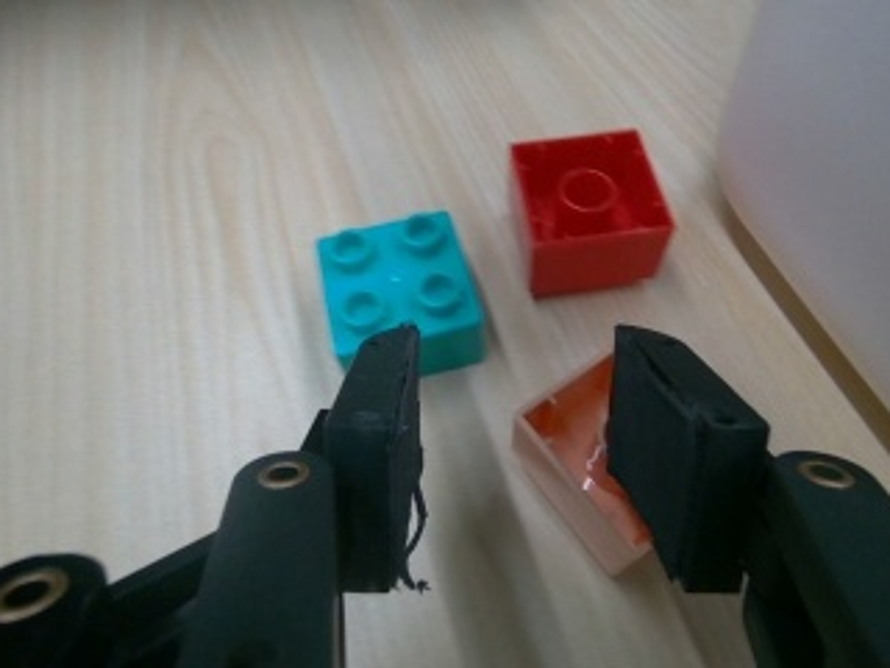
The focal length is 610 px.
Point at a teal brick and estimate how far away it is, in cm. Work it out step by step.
Location: (404, 290)
Edge pixels: (325, 316), (474, 282)
Size in the image = √((474 - 325)² + (316 - 282)²) = 153 px
Physical size ≈ 3.2 cm
Distance from the camera = focal length · physical size / size in the image = 610 · 3.2 / 153 = 12.8 cm
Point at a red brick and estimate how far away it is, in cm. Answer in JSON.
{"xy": [591, 210], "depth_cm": 13.5}
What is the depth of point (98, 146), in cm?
18.2
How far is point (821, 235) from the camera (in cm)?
12.1
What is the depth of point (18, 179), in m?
0.176
